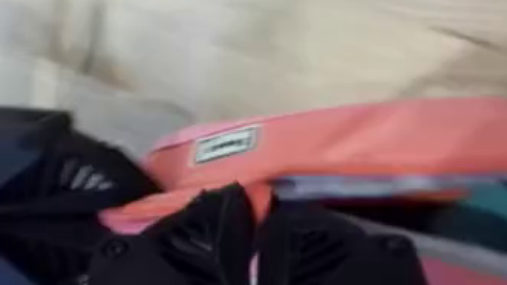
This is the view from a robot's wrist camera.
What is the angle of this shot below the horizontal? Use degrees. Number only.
69
